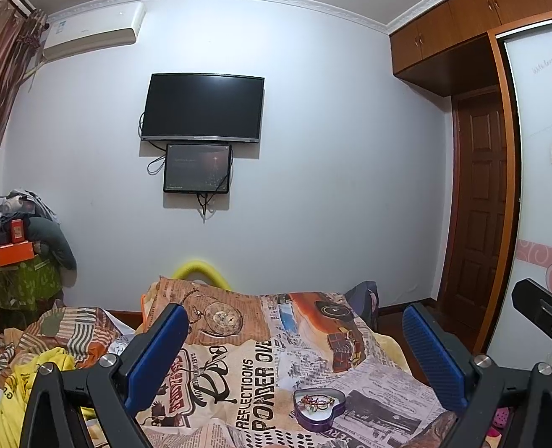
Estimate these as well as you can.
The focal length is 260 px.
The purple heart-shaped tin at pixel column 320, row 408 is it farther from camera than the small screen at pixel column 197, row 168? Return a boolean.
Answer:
False
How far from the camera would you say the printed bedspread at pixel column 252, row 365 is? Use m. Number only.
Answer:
0.522
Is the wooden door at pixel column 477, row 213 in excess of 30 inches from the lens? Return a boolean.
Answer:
True
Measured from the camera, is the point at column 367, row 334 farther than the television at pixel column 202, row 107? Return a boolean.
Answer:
False
